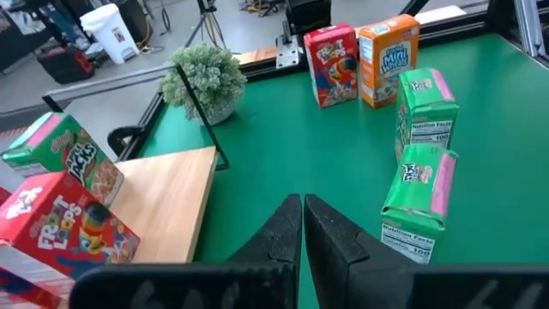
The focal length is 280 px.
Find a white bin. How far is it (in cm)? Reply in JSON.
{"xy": [101, 21], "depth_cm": 312.4}
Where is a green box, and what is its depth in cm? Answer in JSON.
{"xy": [414, 209], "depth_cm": 18.5}
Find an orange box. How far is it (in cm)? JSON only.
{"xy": [388, 38], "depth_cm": 38.6}
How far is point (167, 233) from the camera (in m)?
0.32
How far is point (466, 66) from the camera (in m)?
0.48
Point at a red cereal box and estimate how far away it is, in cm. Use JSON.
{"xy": [330, 42], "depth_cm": 42.0}
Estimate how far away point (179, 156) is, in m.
0.42
